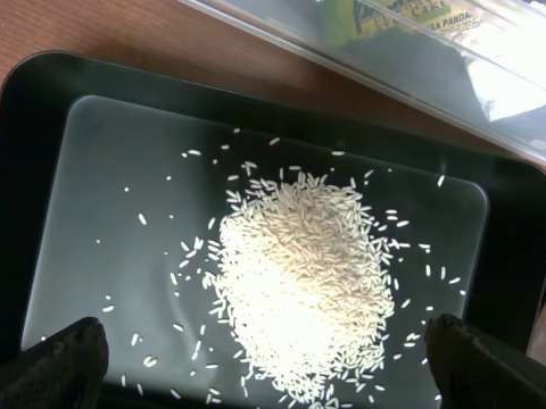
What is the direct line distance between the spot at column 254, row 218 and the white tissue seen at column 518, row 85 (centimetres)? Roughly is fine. approximately 15 cm
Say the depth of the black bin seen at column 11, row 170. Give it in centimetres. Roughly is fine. approximately 17 cm
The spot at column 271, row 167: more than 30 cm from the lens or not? nope
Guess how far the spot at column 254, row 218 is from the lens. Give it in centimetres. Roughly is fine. approximately 21 cm
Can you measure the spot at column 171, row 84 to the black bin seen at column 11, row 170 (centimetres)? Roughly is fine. approximately 9 cm
